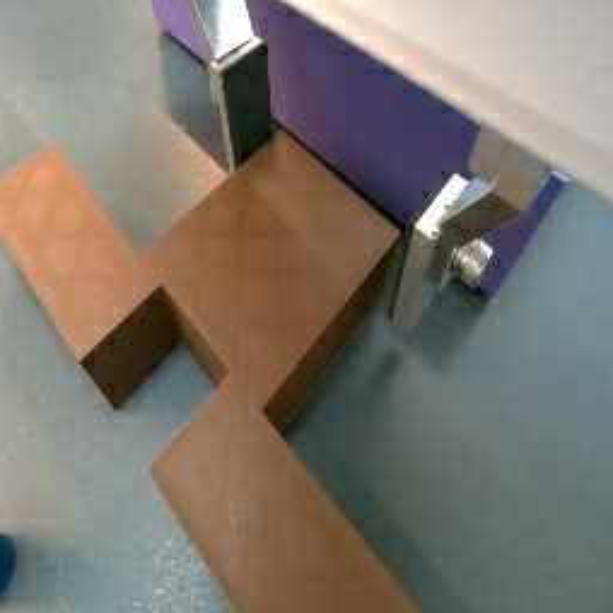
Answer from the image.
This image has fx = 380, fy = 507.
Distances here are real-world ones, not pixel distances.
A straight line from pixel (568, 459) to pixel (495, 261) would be 6.0 cm long.
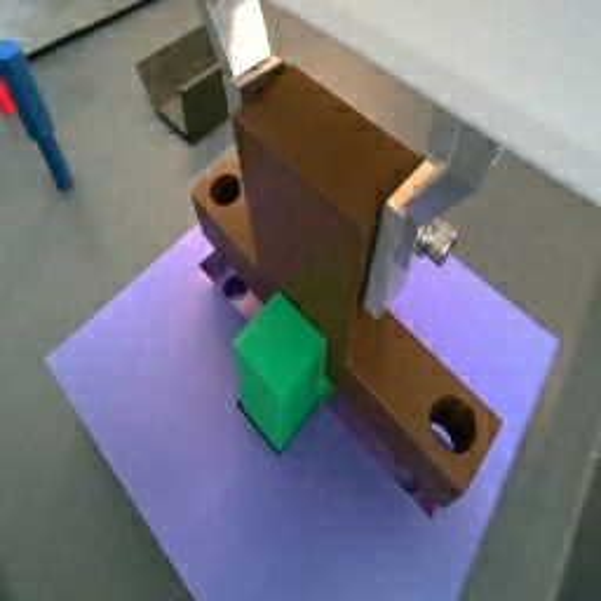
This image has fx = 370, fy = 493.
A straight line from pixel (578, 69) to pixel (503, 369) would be 20.8 cm long.
